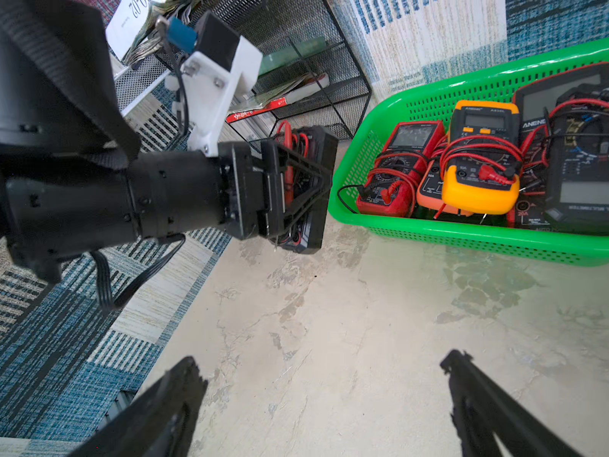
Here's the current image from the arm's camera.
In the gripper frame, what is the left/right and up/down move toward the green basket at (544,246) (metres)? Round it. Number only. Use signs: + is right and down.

(0.19, 0.03)

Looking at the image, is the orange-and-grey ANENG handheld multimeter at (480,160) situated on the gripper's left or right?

right

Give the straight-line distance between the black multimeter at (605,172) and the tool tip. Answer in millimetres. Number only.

274

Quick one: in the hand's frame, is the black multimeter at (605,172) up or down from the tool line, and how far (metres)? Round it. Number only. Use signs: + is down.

-0.03

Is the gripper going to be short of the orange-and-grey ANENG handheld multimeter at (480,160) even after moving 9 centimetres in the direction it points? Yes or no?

yes

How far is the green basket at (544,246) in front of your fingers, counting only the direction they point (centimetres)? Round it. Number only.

13

